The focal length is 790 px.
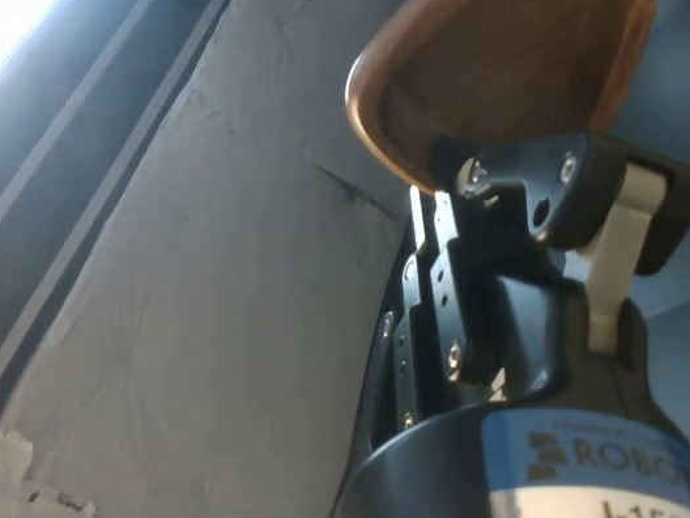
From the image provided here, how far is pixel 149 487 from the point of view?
1.71 meters

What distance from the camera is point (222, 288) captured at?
6.732ft

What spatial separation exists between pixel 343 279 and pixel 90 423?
2.761 feet

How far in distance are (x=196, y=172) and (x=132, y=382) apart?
0.65 metres

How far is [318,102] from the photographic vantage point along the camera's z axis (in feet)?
8.50

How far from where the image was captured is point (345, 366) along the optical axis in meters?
2.14

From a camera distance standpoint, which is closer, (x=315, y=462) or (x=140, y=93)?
(x=315, y=462)

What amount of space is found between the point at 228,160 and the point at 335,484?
0.95m

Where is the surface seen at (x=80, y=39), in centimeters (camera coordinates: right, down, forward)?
(-72.8, -60.2, 224.3)

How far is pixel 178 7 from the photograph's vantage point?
8.257 feet

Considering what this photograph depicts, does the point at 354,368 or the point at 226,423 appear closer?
the point at 226,423

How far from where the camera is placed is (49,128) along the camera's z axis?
2.04m

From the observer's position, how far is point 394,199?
2560mm

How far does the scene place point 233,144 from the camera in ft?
7.59

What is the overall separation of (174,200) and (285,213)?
331 millimetres

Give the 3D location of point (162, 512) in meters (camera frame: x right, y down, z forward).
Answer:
(-0.390, 0.541, 1.698)

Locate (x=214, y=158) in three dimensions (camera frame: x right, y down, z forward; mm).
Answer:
(-365, -280, 2251)

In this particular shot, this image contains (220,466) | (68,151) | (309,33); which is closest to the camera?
(220,466)

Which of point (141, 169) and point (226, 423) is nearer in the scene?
point (226, 423)

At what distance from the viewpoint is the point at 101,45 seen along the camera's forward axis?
2.27 meters

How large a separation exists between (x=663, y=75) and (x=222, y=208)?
1.15 metres

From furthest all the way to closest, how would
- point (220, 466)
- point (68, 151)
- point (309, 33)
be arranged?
1. point (309, 33)
2. point (68, 151)
3. point (220, 466)

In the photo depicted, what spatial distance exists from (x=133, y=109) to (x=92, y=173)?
26.8cm
